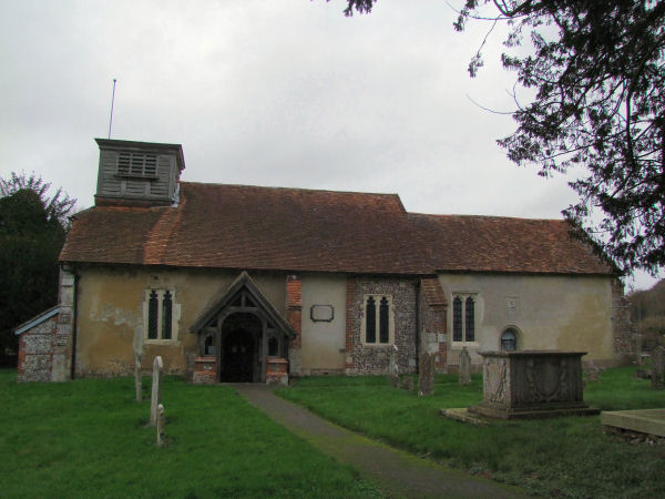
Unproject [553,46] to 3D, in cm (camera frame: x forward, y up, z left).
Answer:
(857, 301, -327)

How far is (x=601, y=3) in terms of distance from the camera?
7.61m

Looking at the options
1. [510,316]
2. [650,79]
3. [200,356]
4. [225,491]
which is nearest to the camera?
[225,491]

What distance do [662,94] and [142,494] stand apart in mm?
8930

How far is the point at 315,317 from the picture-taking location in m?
23.7

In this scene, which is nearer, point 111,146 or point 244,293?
point 244,293

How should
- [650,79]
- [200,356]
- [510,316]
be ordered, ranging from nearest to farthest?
1. [650,79]
2. [200,356]
3. [510,316]

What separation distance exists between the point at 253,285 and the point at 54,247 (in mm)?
16586

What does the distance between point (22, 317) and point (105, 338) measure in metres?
10.3

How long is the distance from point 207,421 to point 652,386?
42.2 ft

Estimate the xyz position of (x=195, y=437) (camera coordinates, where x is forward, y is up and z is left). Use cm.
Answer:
(1052, -342, 249)

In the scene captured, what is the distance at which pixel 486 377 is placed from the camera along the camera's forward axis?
38.8 feet

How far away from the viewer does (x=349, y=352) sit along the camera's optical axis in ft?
77.5

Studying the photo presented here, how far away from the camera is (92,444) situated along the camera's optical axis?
1021 centimetres

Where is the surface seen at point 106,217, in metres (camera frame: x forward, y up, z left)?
(24.39, 1.33, 9.51)

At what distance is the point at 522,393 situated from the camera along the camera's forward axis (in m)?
11.0

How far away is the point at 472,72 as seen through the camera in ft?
28.2

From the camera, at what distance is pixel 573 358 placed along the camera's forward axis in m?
11.6

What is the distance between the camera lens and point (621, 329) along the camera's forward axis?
88.4 ft

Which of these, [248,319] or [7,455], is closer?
[7,455]

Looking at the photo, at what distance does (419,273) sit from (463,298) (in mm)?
2664

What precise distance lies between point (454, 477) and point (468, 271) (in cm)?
1780

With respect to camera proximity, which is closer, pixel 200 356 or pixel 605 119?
pixel 605 119
